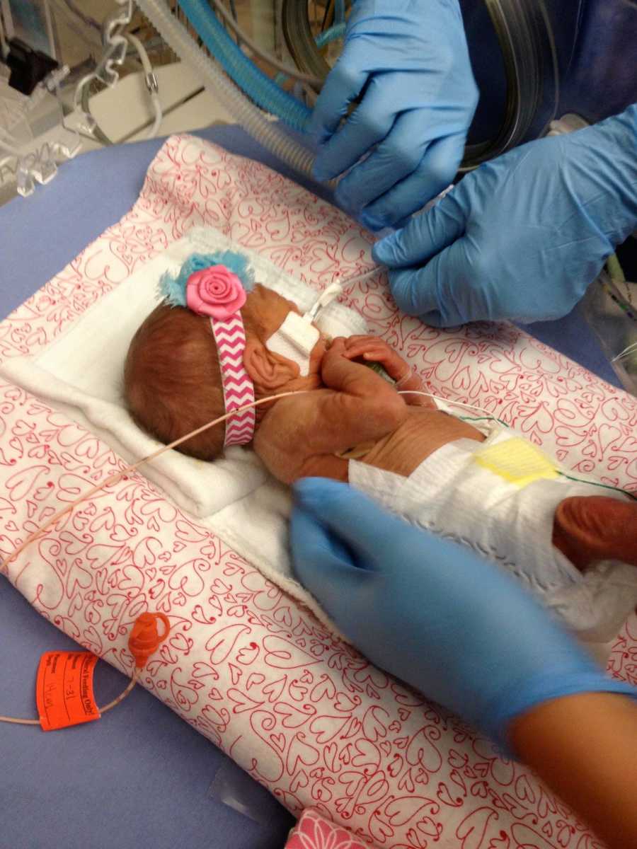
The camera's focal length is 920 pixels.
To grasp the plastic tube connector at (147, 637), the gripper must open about 1.4 cm.
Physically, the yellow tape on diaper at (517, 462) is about 3.6 cm in length.
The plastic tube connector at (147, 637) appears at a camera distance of 39.1 cm.
